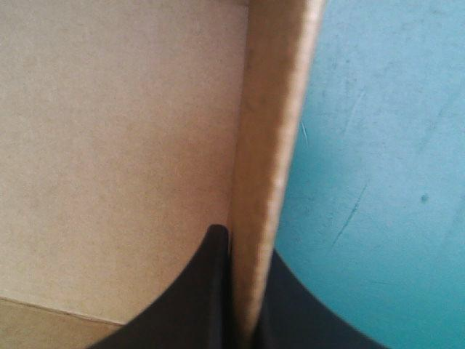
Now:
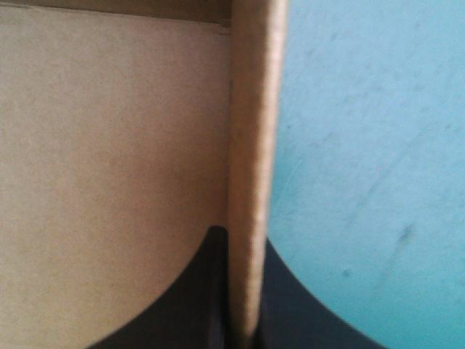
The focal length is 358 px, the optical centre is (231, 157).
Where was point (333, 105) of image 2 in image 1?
[391, 34]
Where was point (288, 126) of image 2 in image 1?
[348, 61]
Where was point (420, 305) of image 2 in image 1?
out of view
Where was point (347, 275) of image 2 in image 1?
[425, 200]
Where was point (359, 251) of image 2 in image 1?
[434, 176]
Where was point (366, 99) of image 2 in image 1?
[424, 23]
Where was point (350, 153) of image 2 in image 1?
[414, 78]
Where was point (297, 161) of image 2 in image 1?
[360, 94]
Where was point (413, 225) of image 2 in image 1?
out of view
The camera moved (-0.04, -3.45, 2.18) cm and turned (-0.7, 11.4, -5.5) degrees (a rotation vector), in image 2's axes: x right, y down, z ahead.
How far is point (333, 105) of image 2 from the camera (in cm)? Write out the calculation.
In image 1: (391, 34)
Lens distortion: small
Corrected for the turn = (391, 34) rotated by (0.7, -11.4, 5.5) degrees = (322, 49)
Shift in y = 49 - 105 = -56 px
Pixels from centre = 49 - 157 = -108 px
Depth = (focal length · move down - pixels from centre · move ahead) / shift = (358 · (-3.45) - (-108) · 2.18) / (-56) = (-1235.1 - (-235.44)) / (-56) = -999.66 / (-56) = 17.9 cm
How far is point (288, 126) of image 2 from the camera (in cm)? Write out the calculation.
In image 1: (348, 61)
Lens distortion: small
Corrected for the turn = (348, 61) rotated by (0.7, -11.4, 5.5) degrees = (282, 69)
Shift in y = 69 - 126 = -57 px
Pixels from centre = 69 - 157 = -88 px
Depth = (focal length · move down - pixels from centre · move ahead) / shift = (358 · (-3.45) - (-88) · 2.18) / (-57) = (-1235.1 - (-191.84)) / (-57) = -1043.26 / (-57) = 18.3 cm
